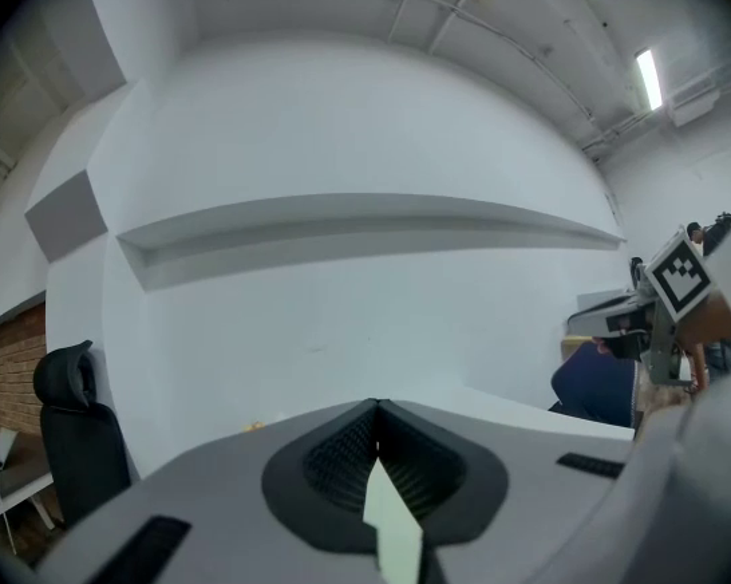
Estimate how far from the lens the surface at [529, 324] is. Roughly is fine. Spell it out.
Eighty-nine centimetres.
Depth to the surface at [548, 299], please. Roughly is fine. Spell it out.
Ninety-eight centimetres.
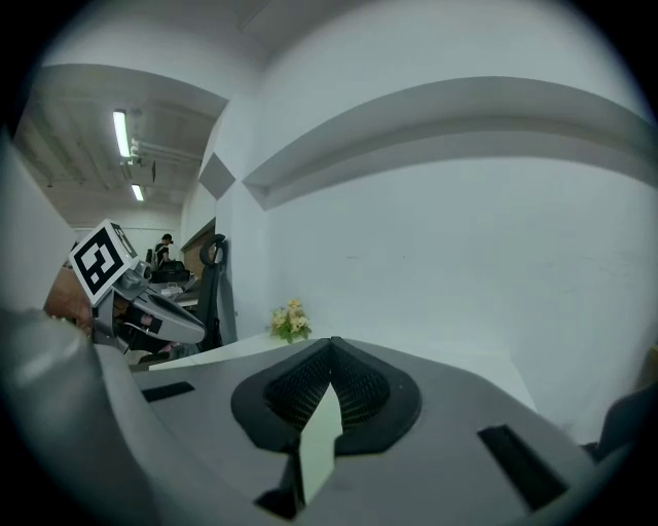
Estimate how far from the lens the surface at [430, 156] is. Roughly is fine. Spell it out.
Thirty-seven centimetres.
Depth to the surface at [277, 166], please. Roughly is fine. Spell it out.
Sixty-four centimetres.
